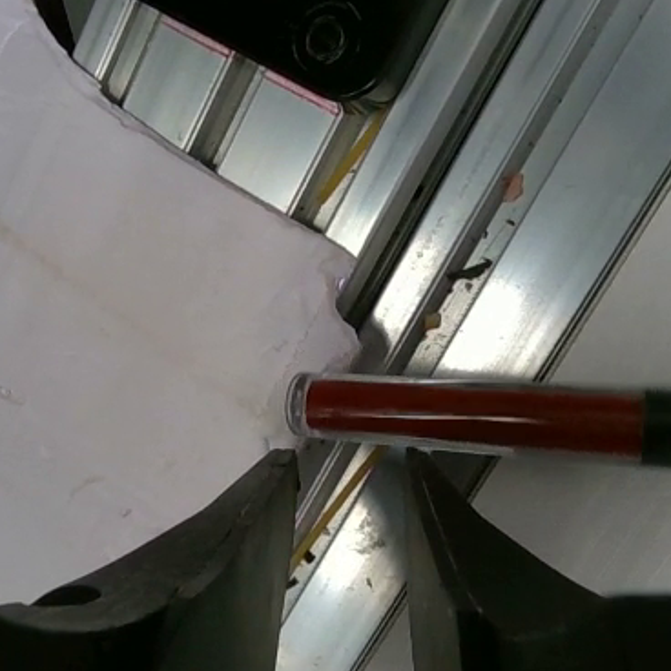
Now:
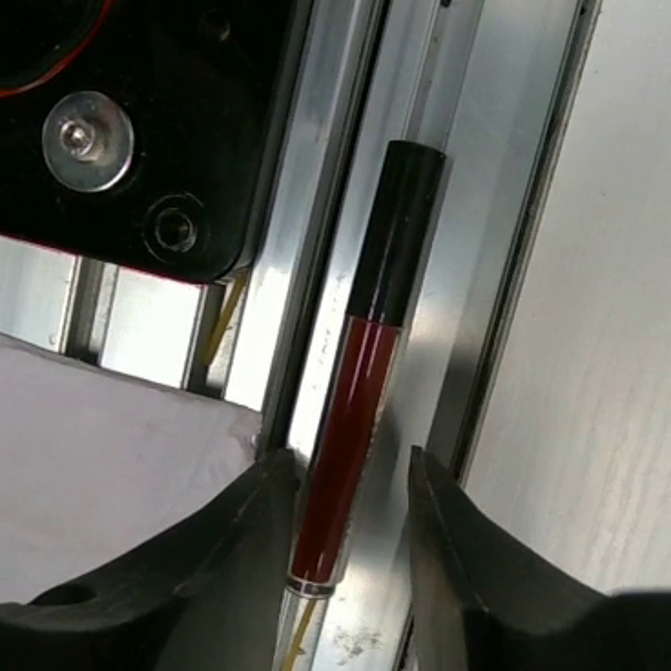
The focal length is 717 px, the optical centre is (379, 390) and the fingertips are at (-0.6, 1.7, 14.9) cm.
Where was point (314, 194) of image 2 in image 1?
[473, 48]
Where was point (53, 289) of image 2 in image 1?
[197, 87]
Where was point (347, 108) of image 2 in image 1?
out of view
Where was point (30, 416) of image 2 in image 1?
[138, 203]
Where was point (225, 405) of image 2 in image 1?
[323, 240]
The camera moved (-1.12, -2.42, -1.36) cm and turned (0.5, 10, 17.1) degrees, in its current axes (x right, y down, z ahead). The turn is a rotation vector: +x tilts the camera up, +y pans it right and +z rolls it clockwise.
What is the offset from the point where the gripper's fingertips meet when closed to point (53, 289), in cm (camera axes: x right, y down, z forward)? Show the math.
Same point in image 1: (197, 87)
Lens distortion: small
Corrected for the turn = (197, 87) rotated by (-0.5, -10, -17.1) degrees = (-30, 163)
Disparity in y = 163 − 289 = -126 px
Pixels from centre = 163 − 390 = -227 px
Depth = (focal length × move down − pixels from centre × move ahead) ÷ disparity = (717 × (-2.42) − (-227) × (-1.36)) ÷ (-126) = (-1735.14 − 308.72) ÷ (-126) = -2043.86 ÷ (-126) = 16.2 cm
Right of the camera = (x − centre x) × depth ÷ focal length = (53 − 379) × 16.2 ÷ 717 = -7.4 cm
Down from the camera = (y − centre y) × depth ÷ focal length = (289 − 390) × 16.2 ÷ 717 = -2.3 cm
Offset = (right, down, depth) − fingertips = (-7.4, -2.3, 16.2) − (-0.6, 1.7, 14.9) = (-6.8, -4.0, 1.3) cm
Between the fingers? no
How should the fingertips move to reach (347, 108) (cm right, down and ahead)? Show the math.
Same point in image 1: out of view, so can't triangulate
Depth by eye ≈ 15.2 cm
Right of the camera = (x − centre x) × depth ÷ focal length = (347 − 379) × 15.2 ÷ 717 = -0.7 cm
Down from the camera = (y − centre y) × depth ÷ focal length = (108 − 390) × 15.2 ÷ 717 = -6.0 cm
Offset = (right, down, depth) − fingertips = (-0.7, -6.0, 15.2) − (-0.6, 1.7, 14.9) = (-0.1, -7.7, 0.3) cm
Between the fingers? no
